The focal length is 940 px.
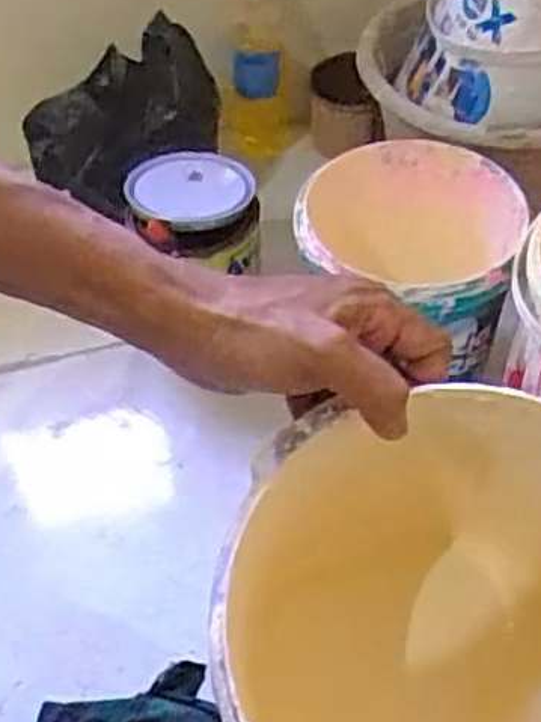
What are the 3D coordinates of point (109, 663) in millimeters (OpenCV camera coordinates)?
(-107, 200, 614)

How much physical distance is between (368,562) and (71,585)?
0.227 meters

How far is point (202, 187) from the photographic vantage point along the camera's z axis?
2.432 ft

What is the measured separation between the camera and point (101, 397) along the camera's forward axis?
0.777 meters

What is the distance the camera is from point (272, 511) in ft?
1.976

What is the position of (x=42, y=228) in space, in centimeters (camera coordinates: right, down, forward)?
(-9.7, -5.6, 39.7)

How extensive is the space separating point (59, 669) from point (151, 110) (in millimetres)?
476

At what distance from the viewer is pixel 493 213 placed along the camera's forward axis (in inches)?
28.50

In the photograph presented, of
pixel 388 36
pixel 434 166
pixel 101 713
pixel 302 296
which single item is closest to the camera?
pixel 302 296

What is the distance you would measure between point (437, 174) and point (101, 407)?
328 mm

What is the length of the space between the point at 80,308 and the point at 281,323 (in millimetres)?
95

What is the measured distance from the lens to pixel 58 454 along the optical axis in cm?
75.3

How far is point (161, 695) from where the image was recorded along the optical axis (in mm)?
584

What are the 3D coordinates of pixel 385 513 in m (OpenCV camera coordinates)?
(0.070, 0.094, 0.575)

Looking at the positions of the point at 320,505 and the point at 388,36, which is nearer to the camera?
the point at 320,505

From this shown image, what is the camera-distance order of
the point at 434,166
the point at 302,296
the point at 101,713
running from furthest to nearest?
the point at 434,166, the point at 101,713, the point at 302,296

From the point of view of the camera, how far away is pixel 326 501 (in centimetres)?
58.9

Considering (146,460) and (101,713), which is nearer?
(101,713)

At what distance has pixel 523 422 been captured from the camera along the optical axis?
0.431 meters

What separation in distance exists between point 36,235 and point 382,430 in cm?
17.0

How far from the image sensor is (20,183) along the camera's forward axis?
0.396 m

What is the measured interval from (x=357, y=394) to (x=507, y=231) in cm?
38.5

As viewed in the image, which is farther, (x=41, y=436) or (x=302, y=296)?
(x=41, y=436)
